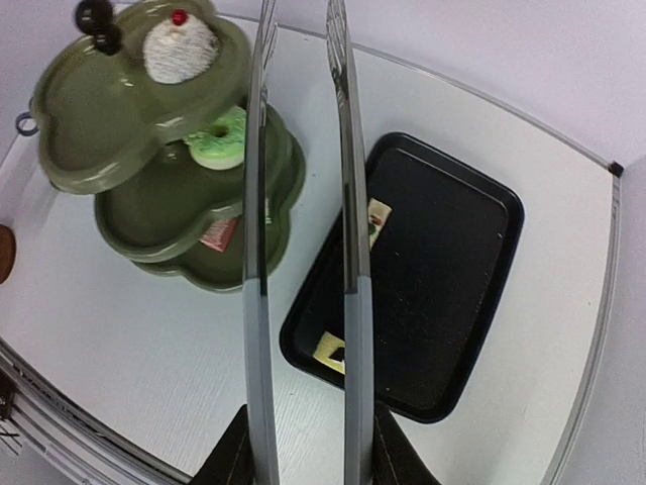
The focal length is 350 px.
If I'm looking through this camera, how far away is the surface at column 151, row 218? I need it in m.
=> Approx. 0.312 metres
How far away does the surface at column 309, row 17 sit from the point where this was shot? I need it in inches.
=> Approx. 20.1 inches
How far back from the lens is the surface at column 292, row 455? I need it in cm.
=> Approx. 38.5 centimetres
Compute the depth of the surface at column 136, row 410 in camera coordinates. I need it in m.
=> Approx. 0.394 metres
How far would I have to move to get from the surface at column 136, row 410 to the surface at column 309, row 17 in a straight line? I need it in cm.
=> Approx. 66.8 centimetres
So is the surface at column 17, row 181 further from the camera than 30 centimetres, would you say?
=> Yes
